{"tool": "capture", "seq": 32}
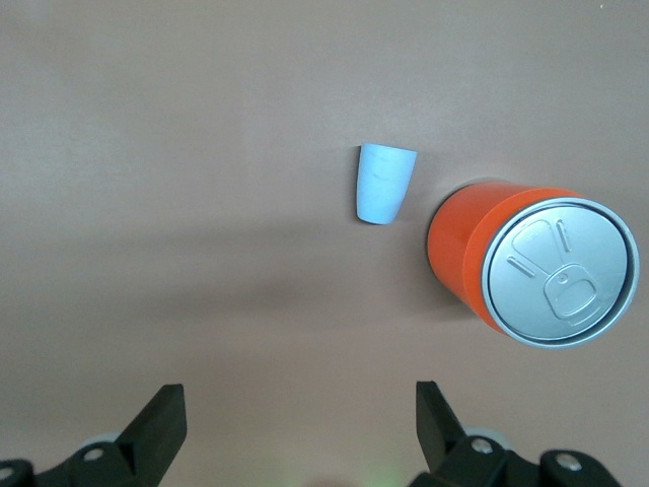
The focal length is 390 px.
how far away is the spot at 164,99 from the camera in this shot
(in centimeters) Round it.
Roughly 57 cm from the viewpoint.
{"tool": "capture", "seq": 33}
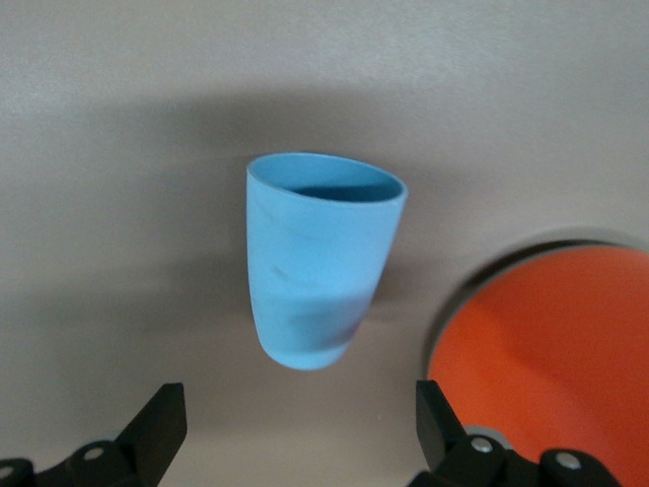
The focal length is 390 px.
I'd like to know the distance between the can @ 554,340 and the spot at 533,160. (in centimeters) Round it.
That's roughly 11 cm.
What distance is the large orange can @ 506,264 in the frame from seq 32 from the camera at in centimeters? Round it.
That's 41 cm.
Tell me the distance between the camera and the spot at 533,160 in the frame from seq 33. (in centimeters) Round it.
It's about 23 cm away.
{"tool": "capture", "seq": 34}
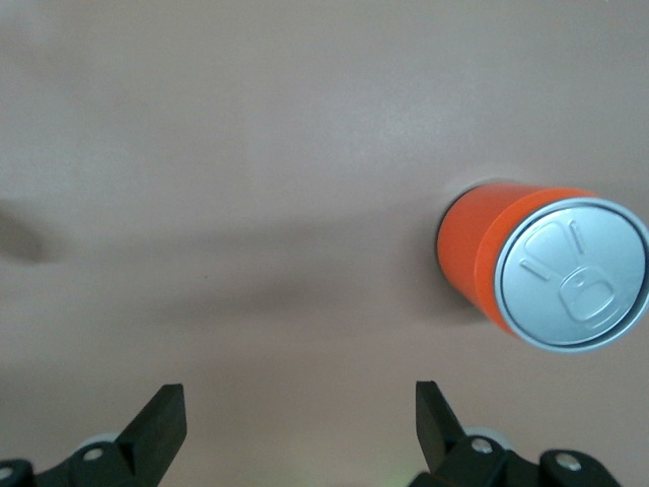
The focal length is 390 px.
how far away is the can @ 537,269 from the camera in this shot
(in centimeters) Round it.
The depth is 40 cm.
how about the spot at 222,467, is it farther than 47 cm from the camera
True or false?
True.
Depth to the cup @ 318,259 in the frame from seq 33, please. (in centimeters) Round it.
Maybe 18 cm.
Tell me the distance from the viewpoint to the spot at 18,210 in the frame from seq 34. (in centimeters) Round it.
About 60 cm from the camera.
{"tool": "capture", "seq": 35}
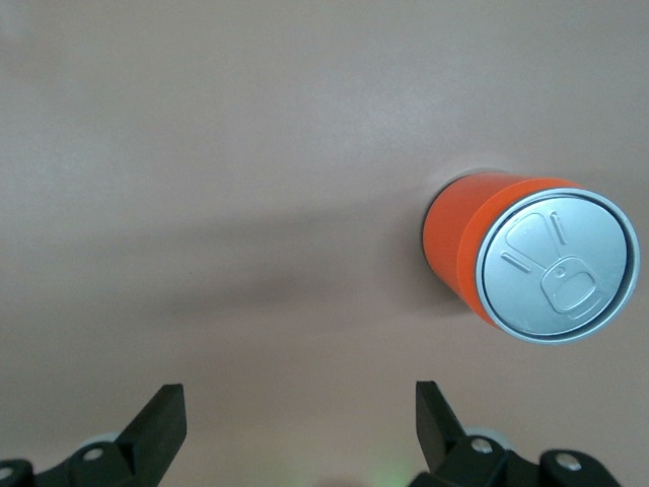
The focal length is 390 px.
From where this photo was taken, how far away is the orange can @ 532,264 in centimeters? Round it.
Around 39 cm.
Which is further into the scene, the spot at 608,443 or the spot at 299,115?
The spot at 608,443 is the more distant one.
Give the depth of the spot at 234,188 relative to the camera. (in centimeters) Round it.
The depth is 58 cm.
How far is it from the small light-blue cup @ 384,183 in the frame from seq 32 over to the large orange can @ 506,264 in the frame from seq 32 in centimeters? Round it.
19 cm
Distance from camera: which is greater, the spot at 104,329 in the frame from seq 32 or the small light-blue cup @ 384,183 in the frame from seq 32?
The spot at 104,329 in the frame from seq 32, it's more distant.
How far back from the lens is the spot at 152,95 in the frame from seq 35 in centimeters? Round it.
Looks like 56 cm.
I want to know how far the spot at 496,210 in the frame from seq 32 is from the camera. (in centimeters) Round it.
About 43 cm.
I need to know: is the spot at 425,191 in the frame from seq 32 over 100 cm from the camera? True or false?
False.
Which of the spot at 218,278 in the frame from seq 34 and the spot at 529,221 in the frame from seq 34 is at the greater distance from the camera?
Farther: the spot at 218,278 in the frame from seq 34
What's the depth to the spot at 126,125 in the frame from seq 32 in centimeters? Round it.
About 58 cm.
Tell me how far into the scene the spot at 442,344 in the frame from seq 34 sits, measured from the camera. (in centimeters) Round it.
63 cm.
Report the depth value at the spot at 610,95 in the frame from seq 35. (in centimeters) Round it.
Around 55 cm.
